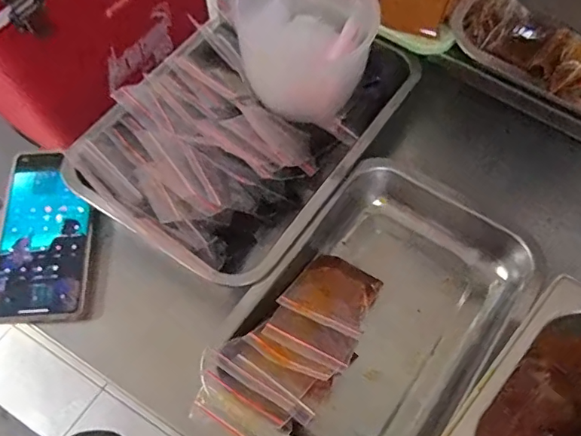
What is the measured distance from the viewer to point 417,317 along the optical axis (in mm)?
416

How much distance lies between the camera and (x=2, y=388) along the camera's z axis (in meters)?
1.200

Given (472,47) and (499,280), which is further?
(472,47)

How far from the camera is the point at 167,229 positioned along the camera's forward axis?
0.408m

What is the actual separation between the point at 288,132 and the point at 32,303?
0.863ft

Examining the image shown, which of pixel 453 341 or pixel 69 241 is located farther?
pixel 69 241

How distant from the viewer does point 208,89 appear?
0.497m

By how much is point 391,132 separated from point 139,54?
0.456 m

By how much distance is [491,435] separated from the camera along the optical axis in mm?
322

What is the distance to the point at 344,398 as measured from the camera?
1.256ft

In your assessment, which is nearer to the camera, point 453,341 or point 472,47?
point 453,341

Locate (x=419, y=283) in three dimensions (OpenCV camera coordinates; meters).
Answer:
(0.118, 0.060, 0.435)

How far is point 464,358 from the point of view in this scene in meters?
0.386

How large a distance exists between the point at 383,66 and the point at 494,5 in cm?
12.2

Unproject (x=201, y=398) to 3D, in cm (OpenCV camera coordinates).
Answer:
(-6.2, 13.0, 34.6)

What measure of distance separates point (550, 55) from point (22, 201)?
1.583ft

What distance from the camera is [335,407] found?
14.93 inches

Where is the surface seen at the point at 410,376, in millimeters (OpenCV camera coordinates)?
(100, 132, 387)

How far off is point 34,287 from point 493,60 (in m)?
0.451

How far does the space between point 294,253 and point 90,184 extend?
0.182 m

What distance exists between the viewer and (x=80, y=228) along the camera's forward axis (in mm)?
456
